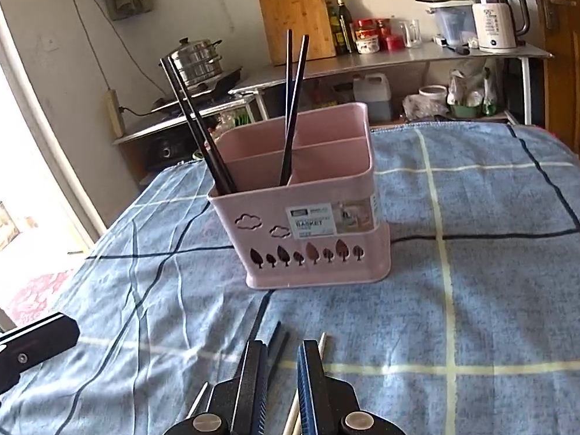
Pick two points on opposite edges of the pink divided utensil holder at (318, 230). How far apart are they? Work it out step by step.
Actual size ≈ 13.9 cm
Opposite edges: (220, 218), (376, 189)
Apparent size = √((376 − 220)² + (218 − 189)²) = 159 px
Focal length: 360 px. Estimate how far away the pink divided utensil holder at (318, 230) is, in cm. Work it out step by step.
Depth = focal length × actual size / apparent size = 360 × 13.9 / 159 = 31.5 cm
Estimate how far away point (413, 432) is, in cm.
20.5
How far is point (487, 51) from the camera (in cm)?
89.0
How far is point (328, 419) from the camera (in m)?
0.081
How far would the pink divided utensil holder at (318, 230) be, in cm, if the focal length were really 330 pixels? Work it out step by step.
Depth = focal length × actual size / apparent size = 330 × 13.9 / 159 = 28.8 cm
